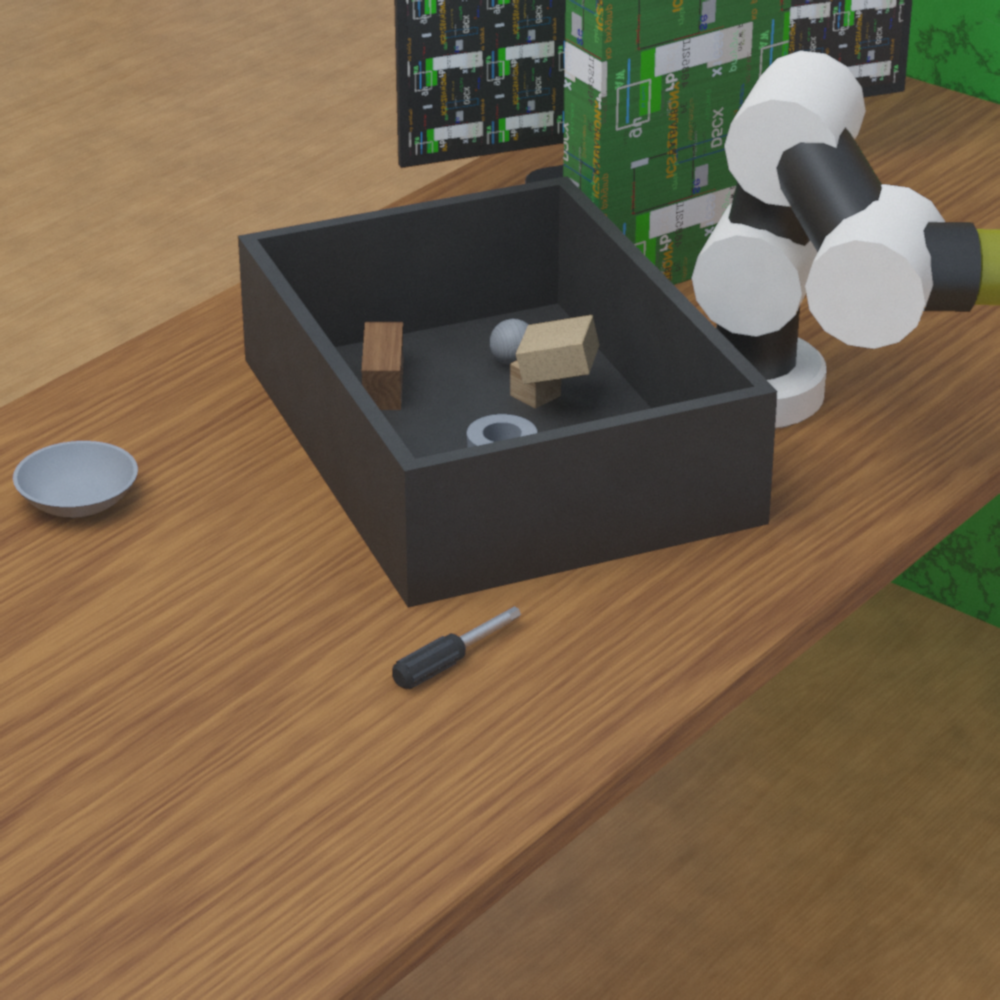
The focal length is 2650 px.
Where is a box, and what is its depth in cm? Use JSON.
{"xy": [557, 349], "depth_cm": 214.6}
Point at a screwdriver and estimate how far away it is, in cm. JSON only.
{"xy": [444, 652], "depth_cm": 189.0}
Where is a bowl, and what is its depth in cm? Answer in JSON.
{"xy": [75, 477], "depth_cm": 211.1}
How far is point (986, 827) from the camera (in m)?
2.728
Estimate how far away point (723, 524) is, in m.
2.045
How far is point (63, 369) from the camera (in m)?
3.523
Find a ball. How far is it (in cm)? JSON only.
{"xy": [507, 340], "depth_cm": 224.0}
